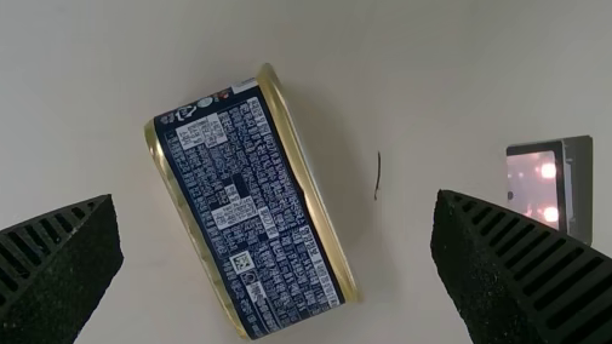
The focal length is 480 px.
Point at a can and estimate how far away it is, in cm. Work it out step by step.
Pixel: (249, 215)
Endpoints: (206, 95), (292, 322)
Size in the image = √((292 - 206)² + (322 - 95)²) = 243 px
Actual size ≈ 8.9 cm
Depth = focal length × actual size / size in the image = 480 × 8.9 / 243 = 17.6 cm
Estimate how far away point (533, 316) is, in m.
0.079
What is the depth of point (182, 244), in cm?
22.1
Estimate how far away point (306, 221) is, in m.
0.172
